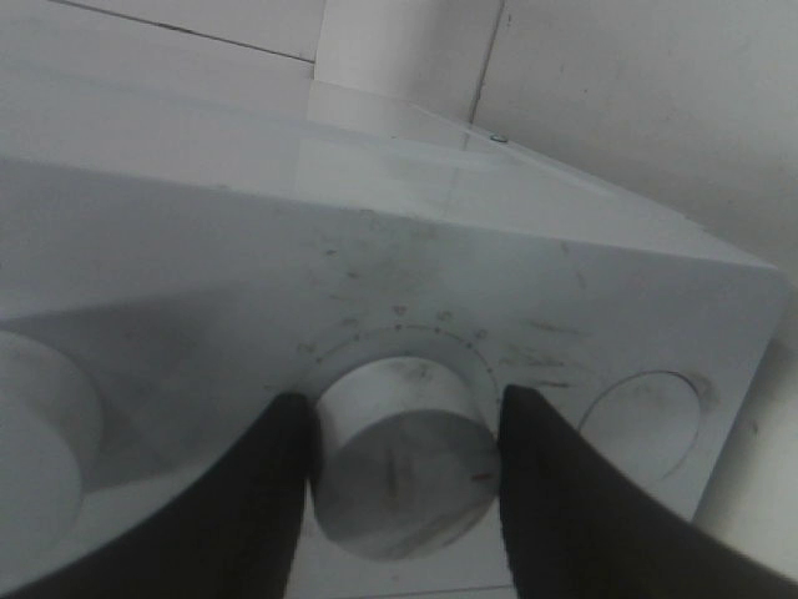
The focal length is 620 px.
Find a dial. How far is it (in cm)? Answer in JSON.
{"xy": [402, 456], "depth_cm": 10.8}
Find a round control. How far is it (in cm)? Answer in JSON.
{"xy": [38, 426], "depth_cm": 9.7}
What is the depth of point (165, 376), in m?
0.109
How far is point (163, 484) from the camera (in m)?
0.116
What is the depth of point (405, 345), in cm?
12.1
